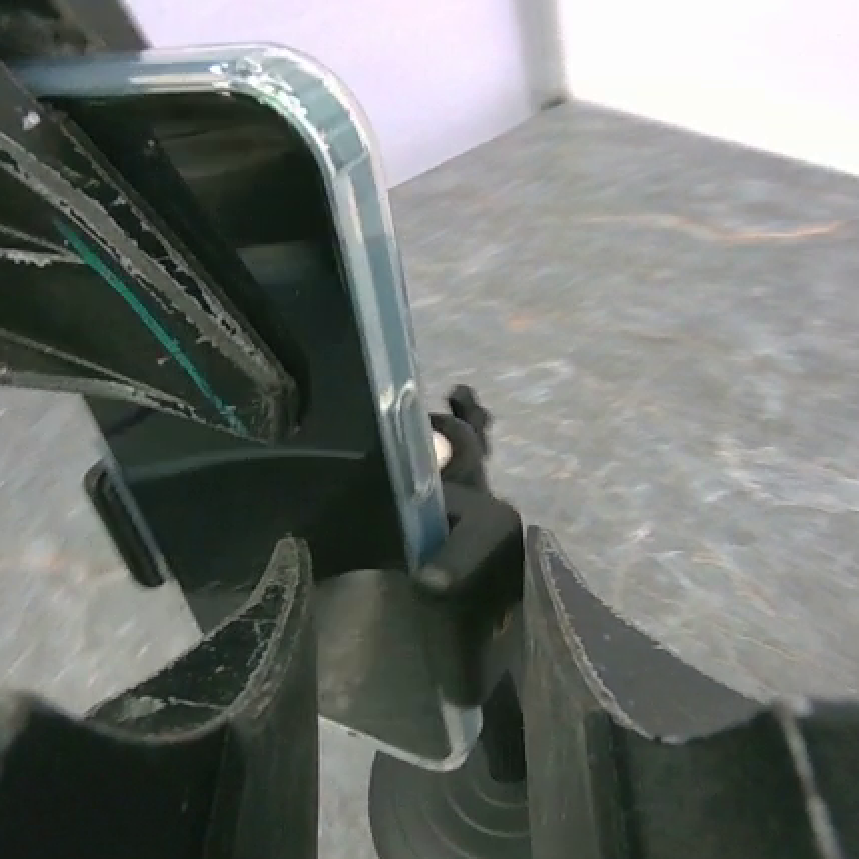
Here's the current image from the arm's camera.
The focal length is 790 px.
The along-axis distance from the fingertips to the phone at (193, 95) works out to 0.5 inches.
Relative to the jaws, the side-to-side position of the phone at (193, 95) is 1.1 inches to the left.
